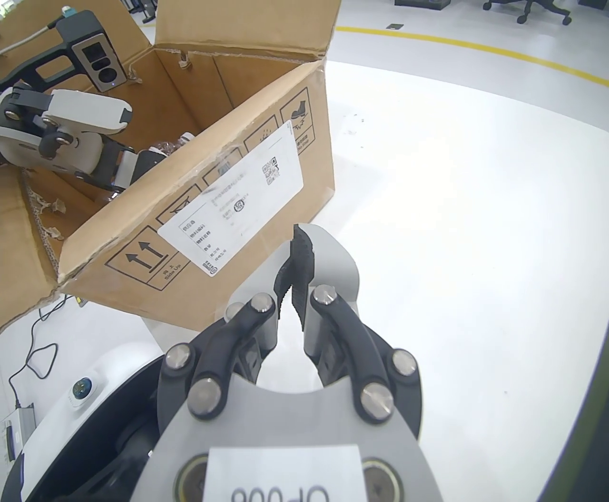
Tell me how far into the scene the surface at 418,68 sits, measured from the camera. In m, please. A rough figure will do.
1.41 m
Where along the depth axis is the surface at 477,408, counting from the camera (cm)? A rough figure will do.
17 cm
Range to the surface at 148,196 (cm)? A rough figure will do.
14 cm
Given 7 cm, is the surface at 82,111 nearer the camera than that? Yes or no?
no
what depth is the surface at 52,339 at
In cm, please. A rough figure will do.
100 cm
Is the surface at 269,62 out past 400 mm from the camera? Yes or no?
no
